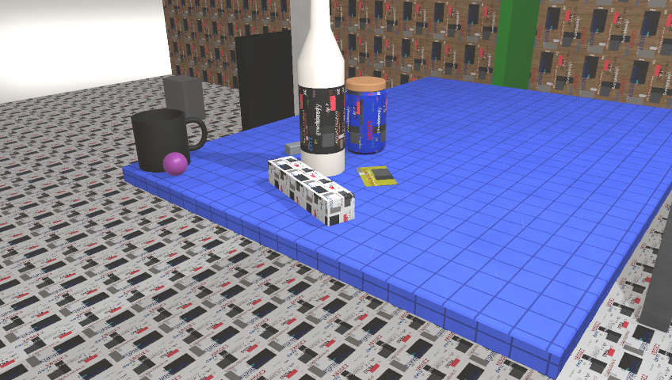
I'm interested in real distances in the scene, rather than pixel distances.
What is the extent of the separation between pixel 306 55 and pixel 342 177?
0.678 ft

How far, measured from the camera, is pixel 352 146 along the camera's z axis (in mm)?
965

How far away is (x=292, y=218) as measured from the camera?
0.72 m

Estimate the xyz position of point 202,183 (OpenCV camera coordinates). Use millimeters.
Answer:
(-220, -11, 845)

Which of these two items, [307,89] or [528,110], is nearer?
[307,89]

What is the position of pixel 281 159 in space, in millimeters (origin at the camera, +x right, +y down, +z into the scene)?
(-88, -49, 833)

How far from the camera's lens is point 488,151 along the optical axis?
97.8 centimetres

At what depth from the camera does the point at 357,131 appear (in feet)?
3.11

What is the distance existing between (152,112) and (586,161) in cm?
79.0

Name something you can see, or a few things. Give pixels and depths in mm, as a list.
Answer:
- card (376, 176): 865 mm
- mug (163, 137): 870 mm
- block (292, 148): 962 mm
- jar (365, 115): 932 mm

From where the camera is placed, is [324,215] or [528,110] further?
[528,110]

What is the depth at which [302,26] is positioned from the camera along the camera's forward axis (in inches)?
83.37

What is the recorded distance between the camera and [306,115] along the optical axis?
32.81 inches

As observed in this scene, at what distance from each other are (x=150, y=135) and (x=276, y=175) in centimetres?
23.3

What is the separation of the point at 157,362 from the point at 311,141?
1.02m

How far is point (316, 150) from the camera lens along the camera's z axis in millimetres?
848

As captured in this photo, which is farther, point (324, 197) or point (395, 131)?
point (395, 131)

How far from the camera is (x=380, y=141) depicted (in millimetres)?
963
